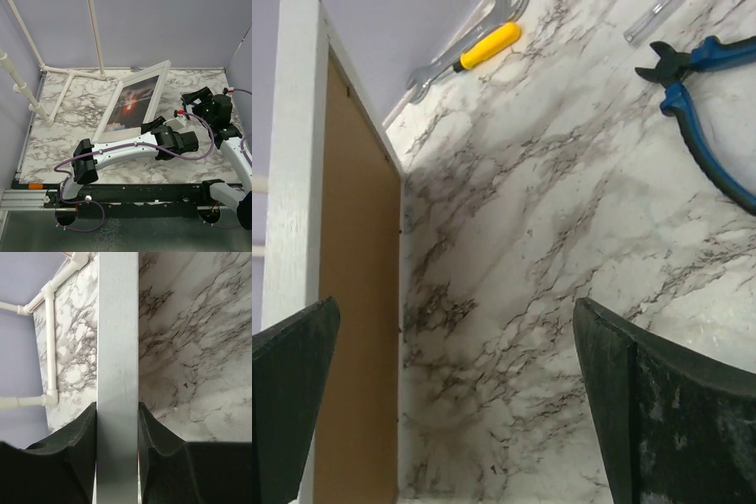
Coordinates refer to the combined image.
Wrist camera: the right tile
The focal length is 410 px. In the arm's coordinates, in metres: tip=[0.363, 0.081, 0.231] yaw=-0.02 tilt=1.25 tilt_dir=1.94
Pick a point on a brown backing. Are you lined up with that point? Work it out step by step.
Brown backing: pixel (355, 272)
Going straight down, the gripper lands at: (697, 318)
Error right in the image ≈ -0.204 m
Error up in the image ≈ 0.045 m
Image right, in the arm's axes = (cos(yaw), sin(yaw)) = (cos(-0.02), sin(-0.02)) = (1.000, -0.020)
Image up, in the arm's axes = (-sin(yaw), cos(yaw)) = (0.020, 1.000)
Move = error right × image right + error up × image up = -0.204 × (1.000, -0.020) + 0.045 × (0.020, 1.000) = (-0.203, 0.049) m
Goal = tip + move = (0.363, 0.081) + (-0.203, 0.049) = (0.160, 0.130) m
Length of the move = √((-0.203)² + 0.049²) = 0.209 m
Lined up (within 0.02 m)? 0.209 ≥ 0.02, so no
